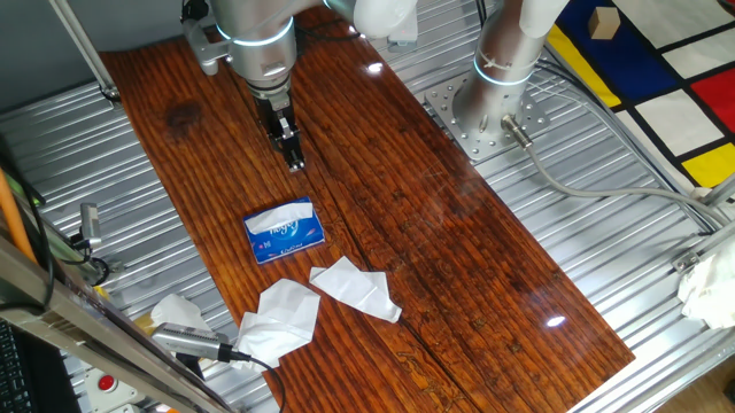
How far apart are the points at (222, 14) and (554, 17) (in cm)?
60.1
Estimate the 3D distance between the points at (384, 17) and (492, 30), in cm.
44.6
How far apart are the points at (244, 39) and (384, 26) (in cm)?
17.9
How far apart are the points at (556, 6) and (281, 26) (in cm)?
50.6
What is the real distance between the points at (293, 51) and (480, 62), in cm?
48.0
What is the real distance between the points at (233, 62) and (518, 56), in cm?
55.6
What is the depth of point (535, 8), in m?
0.888
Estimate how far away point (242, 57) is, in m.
0.705
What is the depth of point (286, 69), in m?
0.744
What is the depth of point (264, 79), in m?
0.739
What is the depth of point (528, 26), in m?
0.938
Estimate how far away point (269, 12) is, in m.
0.644
